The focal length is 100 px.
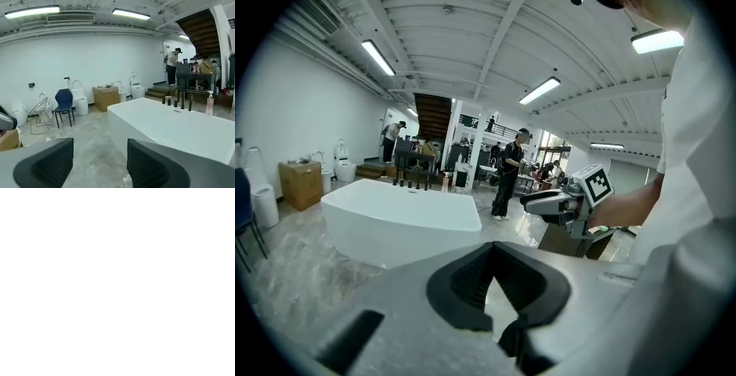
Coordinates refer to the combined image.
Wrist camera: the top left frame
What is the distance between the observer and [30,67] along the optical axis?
8.164ft

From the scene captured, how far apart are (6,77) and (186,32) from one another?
6.679 meters

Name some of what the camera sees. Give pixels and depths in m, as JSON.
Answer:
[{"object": "tub", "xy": [177, 124], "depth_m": 0.979}]

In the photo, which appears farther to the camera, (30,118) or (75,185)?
(30,118)

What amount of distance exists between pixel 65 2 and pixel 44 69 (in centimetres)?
201.2

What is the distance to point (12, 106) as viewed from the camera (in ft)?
6.867

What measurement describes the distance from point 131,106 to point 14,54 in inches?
143.75

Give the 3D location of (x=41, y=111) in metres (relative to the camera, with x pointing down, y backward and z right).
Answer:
(0.456, -2.142, -1.842)

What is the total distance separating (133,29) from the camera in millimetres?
3505

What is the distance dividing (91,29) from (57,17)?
3.697 feet

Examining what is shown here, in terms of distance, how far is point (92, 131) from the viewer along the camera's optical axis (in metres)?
1.969

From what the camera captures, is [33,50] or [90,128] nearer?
[90,128]

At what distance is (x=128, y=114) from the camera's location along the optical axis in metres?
1.289

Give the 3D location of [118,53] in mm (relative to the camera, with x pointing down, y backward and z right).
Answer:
(-1514, -3785, 51)

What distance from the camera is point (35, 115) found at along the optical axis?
104.39 inches

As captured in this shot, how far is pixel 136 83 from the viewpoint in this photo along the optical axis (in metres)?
4.128

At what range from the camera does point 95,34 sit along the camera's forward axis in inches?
128.42

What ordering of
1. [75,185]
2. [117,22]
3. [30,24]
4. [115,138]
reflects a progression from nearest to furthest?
[75,185] < [115,138] < [30,24] < [117,22]
